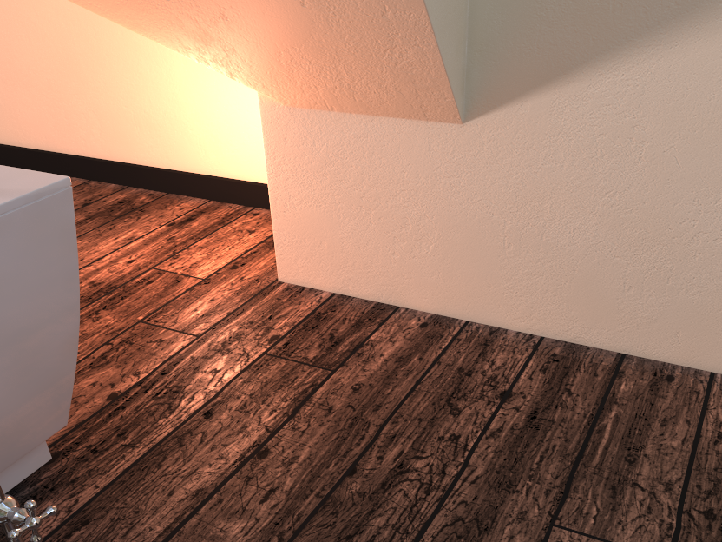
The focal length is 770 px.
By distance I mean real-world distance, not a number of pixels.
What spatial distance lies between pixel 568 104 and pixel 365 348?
785 mm

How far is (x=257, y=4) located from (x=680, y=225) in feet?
3.50

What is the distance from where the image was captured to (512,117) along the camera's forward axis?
1.82 m

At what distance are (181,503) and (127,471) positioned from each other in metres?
0.17

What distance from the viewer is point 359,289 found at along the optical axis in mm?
2270

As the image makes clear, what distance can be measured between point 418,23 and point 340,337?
2.79ft

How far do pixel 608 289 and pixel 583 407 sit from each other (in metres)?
0.32

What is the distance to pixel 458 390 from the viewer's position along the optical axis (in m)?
1.84

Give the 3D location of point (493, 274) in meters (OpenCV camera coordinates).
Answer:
(0.35, 0.01, 2.03)

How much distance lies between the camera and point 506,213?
1.93 meters

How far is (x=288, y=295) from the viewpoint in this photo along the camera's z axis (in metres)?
2.31

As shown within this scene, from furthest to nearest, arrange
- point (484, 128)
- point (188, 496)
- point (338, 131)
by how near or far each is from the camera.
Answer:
point (338, 131)
point (484, 128)
point (188, 496)

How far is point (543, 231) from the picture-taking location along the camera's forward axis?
1.91 metres

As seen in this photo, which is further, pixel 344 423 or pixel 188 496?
pixel 344 423

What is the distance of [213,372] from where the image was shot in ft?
6.39

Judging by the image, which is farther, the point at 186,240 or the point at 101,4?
the point at 186,240

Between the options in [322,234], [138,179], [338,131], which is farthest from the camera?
[138,179]

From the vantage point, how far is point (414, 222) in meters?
2.07

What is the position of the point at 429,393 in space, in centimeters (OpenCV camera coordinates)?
(16, 29, 184)

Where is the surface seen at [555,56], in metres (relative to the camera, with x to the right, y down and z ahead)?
(0.43, -0.47, 1.71)

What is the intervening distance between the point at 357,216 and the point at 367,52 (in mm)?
516

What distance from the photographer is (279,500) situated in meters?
1.52

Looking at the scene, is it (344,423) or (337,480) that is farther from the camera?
(344,423)
